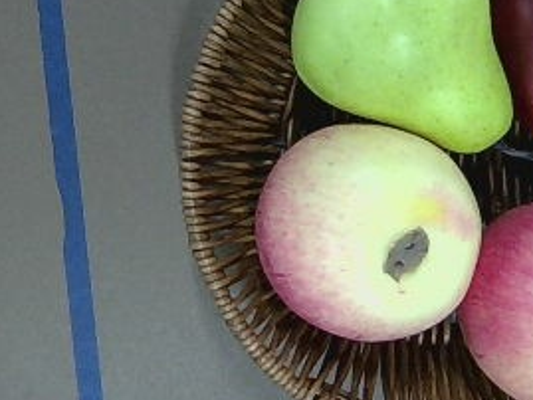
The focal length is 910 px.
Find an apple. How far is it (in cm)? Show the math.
Position in the image: (365, 222)
Edges: (256, 231), (480, 231)
Apparent size = 480 - 256 = 224 px
Physical size ≈ 8.0 cm
Distance from the camera = focal length · physical size / apparent size = 910 · 8.0 / 224 = 32.5 cm
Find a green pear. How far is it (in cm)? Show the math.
Position in the image: (393, 26)
Edges: (300, 72), (490, 30)
Apparent size = √((490 - 300)² + (72 - 30)²) = 195 px
Physical size ≈ 7.0 cm
Distance from the camera = focal length · physical size / apparent size = 910 · 7.0 / 195 = 32.7 cm
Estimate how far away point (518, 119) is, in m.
0.359
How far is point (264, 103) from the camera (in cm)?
37.9
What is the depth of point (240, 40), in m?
0.363
